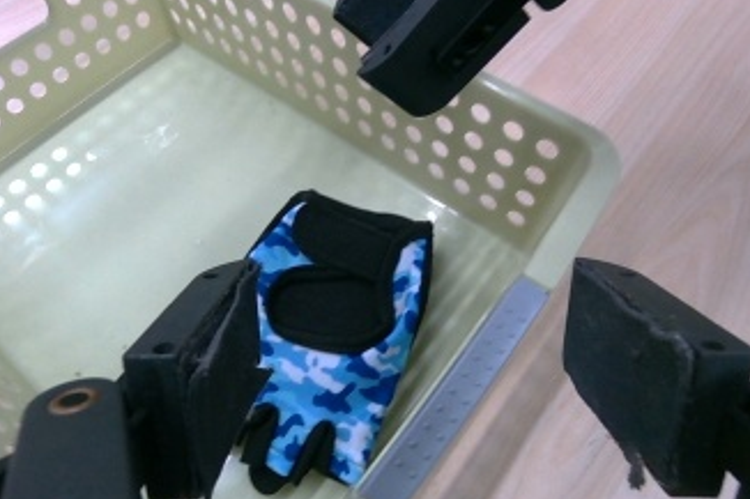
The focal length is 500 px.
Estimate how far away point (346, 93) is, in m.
0.248
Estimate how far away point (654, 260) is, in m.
0.244
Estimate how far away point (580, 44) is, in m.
0.316
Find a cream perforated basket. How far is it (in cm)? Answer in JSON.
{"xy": [100, 164], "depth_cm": 27.8}
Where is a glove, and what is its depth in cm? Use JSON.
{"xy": [343, 256], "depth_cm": 21.6}
